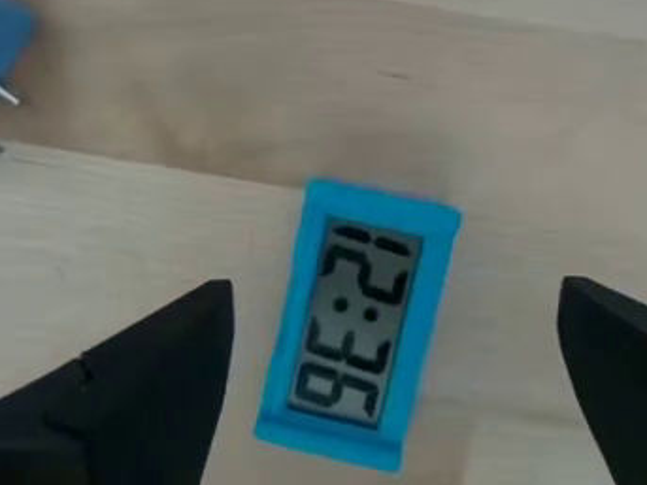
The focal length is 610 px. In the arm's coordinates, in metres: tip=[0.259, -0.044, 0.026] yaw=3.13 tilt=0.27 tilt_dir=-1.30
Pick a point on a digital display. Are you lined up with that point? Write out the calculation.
Digital display: pixel (370, 255)
Spot straight below the gripper: (400, 272)
Offset right in the picture ≈ -0.007 m
Offset up in the picture ≈ 0.003 m
Picture right, in the arm's axes = (cos(yaw), sin(yaw)) = (cos(3.13), sin(3.13)) = (-1.000, 0.012)
Picture up, in the arm's axes = (-sin(yaw), cos(yaw)) = (-0.012, -1.000)
Move = offset right * picture right + offset up * picture up = -0.007 * (-1.000, 0.012) + 0.003 * (-0.012, -1.000) = (0.007, -0.003) m
Goal = tip + move = (0.259, -0.044) + (0.007, -0.003) = (0.266, -0.047) m
Distance to move = sqrt(0.007^2 + (-0.003)^2) = 0.008 m
Lined up (within 0.02 m)? 0.008 < 0.02, so yes
